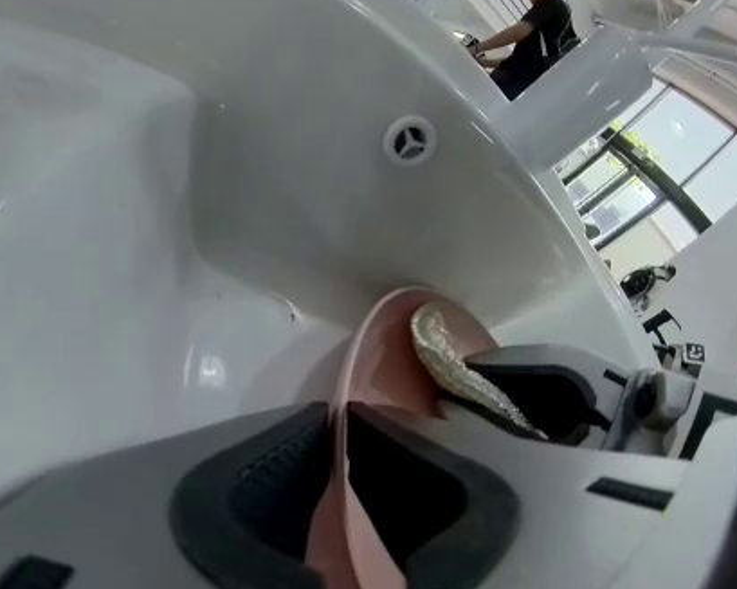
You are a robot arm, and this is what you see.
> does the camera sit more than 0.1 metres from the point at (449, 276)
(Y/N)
Y
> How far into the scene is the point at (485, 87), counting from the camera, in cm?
17.7 centimetres
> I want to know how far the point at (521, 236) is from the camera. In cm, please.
19.5 centimetres
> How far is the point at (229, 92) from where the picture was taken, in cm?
8.6 centimetres
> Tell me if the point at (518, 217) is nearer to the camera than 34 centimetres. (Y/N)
Y
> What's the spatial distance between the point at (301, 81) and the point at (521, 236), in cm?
18.4 centimetres
